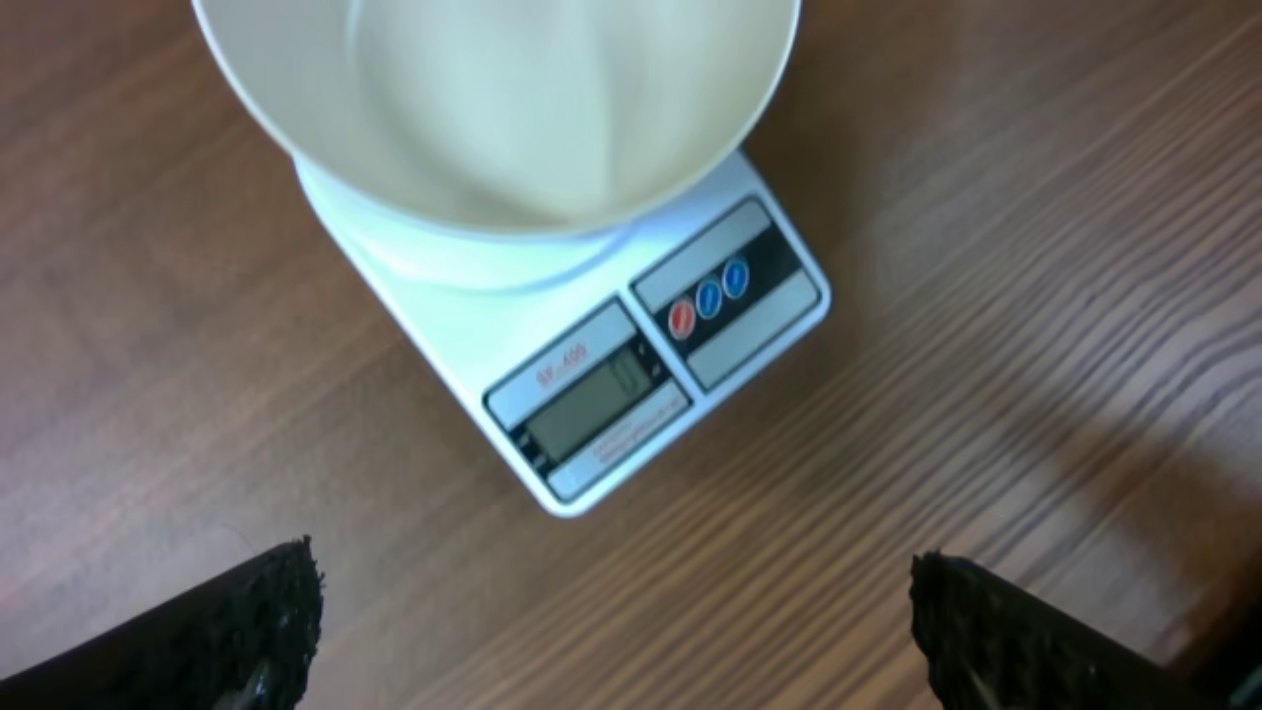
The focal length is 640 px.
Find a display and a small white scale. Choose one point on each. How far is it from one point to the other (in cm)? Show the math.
Display: pixel (612, 387), depth ≈ 25.6 cm
Small white scale: pixel (588, 338), depth ≈ 25.2 cm
Gap across the image ≈ 2.2 cm
Depth gap = 25.6 - 25.2 = 0.4 cm
Distance = √(gap across the image² + depth gap²) = √(2.2² + 0.4²) = 2.2 cm
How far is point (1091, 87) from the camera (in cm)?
31.5
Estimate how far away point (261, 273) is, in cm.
25.6
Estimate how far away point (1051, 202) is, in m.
0.308
